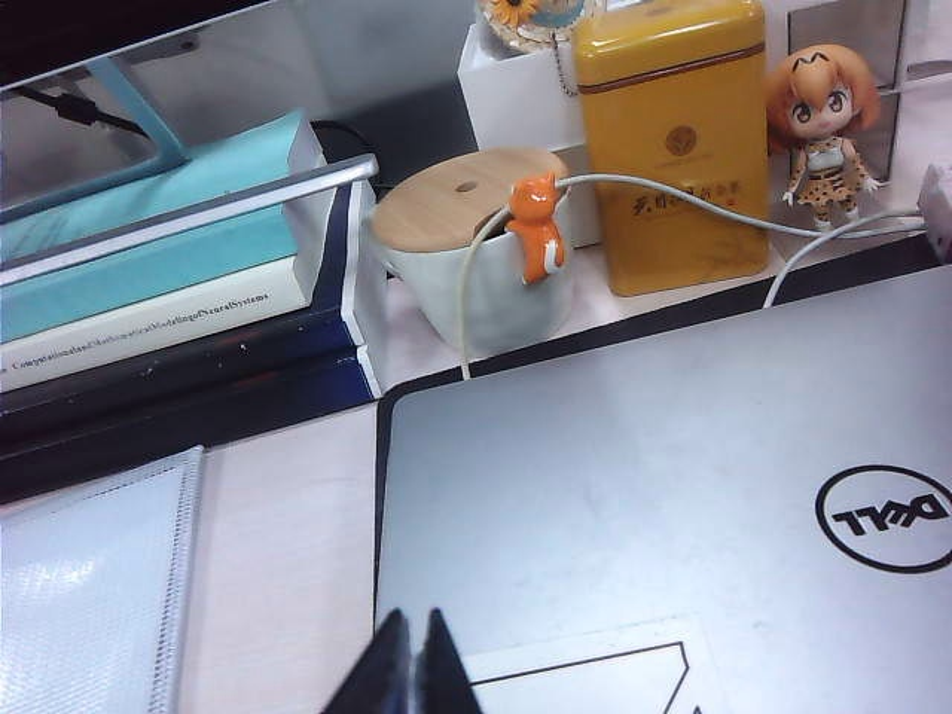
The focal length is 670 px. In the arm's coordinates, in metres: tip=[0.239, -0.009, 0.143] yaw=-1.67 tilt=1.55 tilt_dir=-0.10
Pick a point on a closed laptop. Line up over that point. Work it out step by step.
Closed laptop: pixel (670, 493)
Where the gripper would land: below the picture
Gap right in the picture: about 0.047 m
Gap up in the picture: about 0.108 m
Picture right, in the arm's axes = (cos(yaw), sin(yaw)) = (cos(-1.67), sin(-1.67)) = (-0.099, -0.995)
Picture up, in the arm's axes = (-sin(yaw), cos(yaw)) = (0.995, -0.099)
Move = gap right * picture right + gap up * picture up = 0.047 * (-0.099, -0.995) + 0.108 * (0.995, -0.099) = (0.103, -0.057) m
Target = tip + move = (0.239, -0.009) + (0.103, -0.057) = (0.342, -0.066) m
Length of the move = sqrt(0.103^2 + (-0.057)^2) = 0.118 m
Lined up before moving (within 0.02 m)? 0.118 >= 0.02, so no
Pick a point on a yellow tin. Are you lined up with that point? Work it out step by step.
Yellow tin: pixel (670, 149)
Where the gripper would land: below the picture
Gap right in the picture: about 0.087 m
Gap up in the picture: about 0.265 m
Picture right, in the arm's axes = (cos(yaw), sin(yaw)) = (cos(-1.67), sin(-1.67)) = (-0.099, -0.995)
Picture up, in the arm's axes = (-sin(yaw), cos(yaw)) = (0.995, -0.099)
Move = gap right * picture right + gap up * picture up = 0.087 * (-0.099, -0.995) + 0.265 * (0.995, -0.099) = (0.255, -0.113) m
Target = tip + move = (0.239, -0.009) + (0.255, -0.113) = (0.494, -0.122) m
Length of the move = sqrt(0.255^2 + (-0.113)^2) = 0.279 m
Lined up (within 0.02 m)? 0.279 >= 0.02, so no
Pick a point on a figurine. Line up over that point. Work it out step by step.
Figurine: pixel (826, 125)
Where the gripper would land: below the picture
Gap right in the picture: about 0.164 m
Gap up in the picture: about 0.281 m
Picture right, in the arm's axes = (cos(yaw), sin(yaw)) = (cos(-1.67), sin(-1.67)) = (-0.099, -0.995)
Picture up, in the arm's axes = (-sin(yaw), cos(yaw)) = (0.995, -0.099)
Move = gap right * picture right + gap up * picture up = 0.164 * (-0.099, -0.995) + 0.281 * (0.995, -0.099) = (0.263, -0.191) m
Target = tip + move = (0.239, -0.009) + (0.263, -0.191) = (0.502, -0.200) m
Length of the move = sqrt(0.263^2 + (-0.191)^2) = 0.325 m
Lined up before moving (within 0.02 m)? 0.325 >= 0.02, so no
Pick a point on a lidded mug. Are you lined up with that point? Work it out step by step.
Lidded mug: pixel (482, 256)
Where the gripper would land: below the picture
Gap right in the picture: about -0.008 m
Gap up in the picture: about 0.226 m
Picture right, in the arm's axes = (cos(yaw), sin(yaw)) = (cos(-1.67), sin(-1.67)) = (-0.099, -0.995)
Picture up, in the arm's axes = (-sin(yaw), cos(yaw)) = (0.995, -0.099)
Move = gap right * picture right + gap up * picture up = -0.008 * (-0.099, -0.995) + 0.226 * (0.995, -0.099) = (0.226, -0.014) m
Target = tip + move = (0.239, -0.009) + (0.226, -0.014) = (0.465, -0.023) m
Length of the move = sqrt(0.226^2 + (-0.014)^2) = 0.226 m
Lined up (within 0.02 m)? 0.226 >= 0.02, so no
